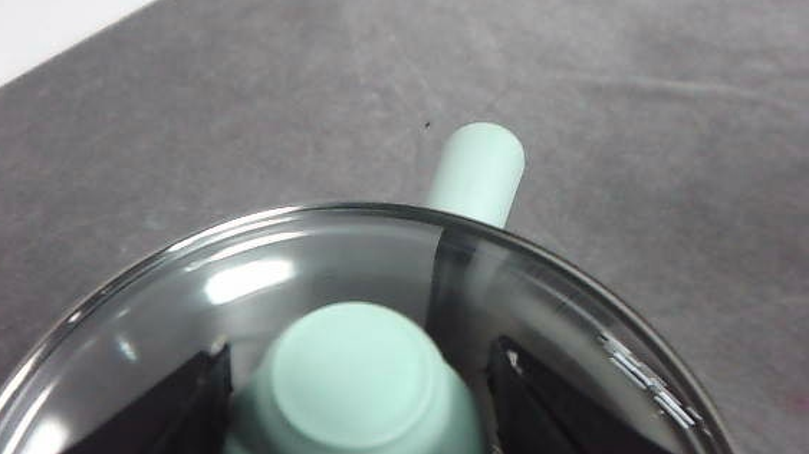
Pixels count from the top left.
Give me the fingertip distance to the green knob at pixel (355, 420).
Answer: 24 mm
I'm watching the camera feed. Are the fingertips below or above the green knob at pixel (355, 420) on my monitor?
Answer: above
